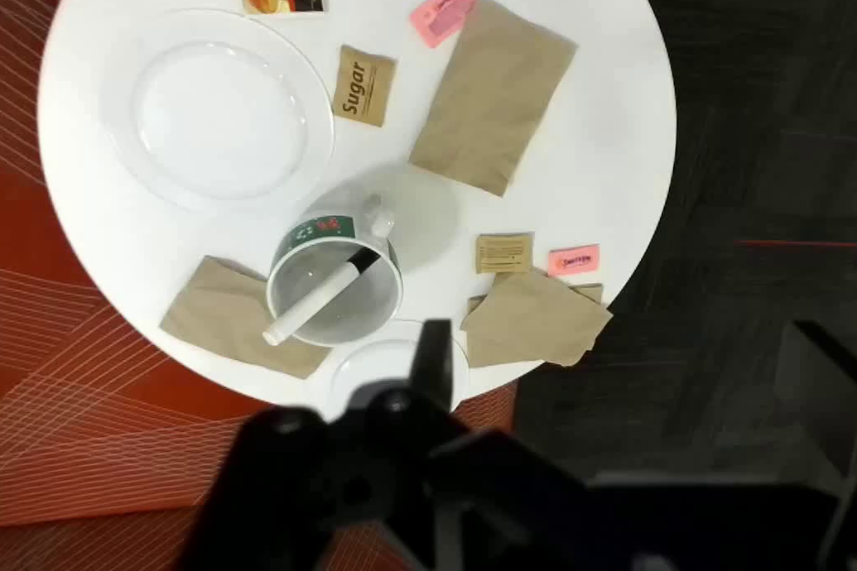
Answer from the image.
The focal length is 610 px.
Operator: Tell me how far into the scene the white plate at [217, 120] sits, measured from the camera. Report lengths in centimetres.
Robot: 53.7 centimetres
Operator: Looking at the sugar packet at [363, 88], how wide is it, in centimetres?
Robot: 4.7 centimetres
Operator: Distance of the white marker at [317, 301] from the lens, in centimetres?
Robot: 57.0 centimetres
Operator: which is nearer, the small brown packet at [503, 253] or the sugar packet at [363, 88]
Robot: the sugar packet
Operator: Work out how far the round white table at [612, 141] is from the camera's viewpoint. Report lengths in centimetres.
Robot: 63.4 centimetres
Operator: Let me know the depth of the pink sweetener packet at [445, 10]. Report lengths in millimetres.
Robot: 532 millimetres
